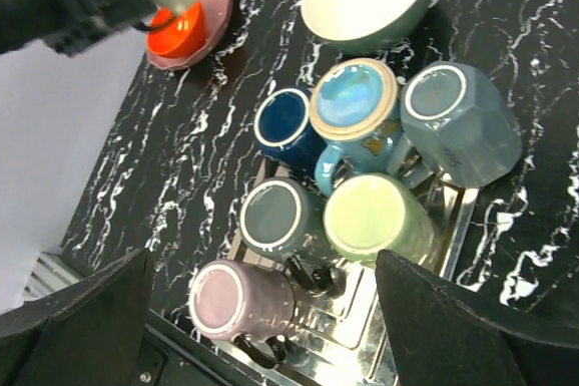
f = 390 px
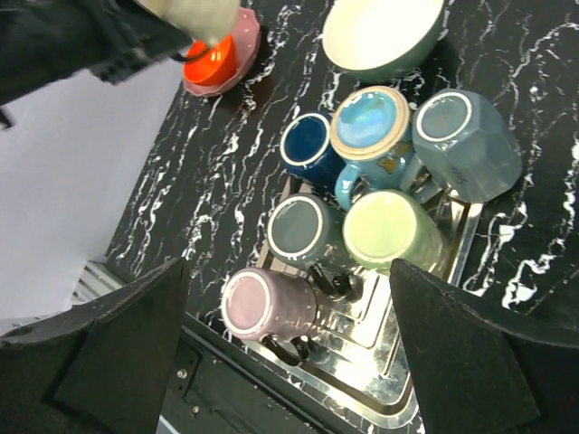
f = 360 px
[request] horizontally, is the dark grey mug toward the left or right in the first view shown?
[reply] Right.
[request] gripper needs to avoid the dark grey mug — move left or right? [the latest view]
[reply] Left.
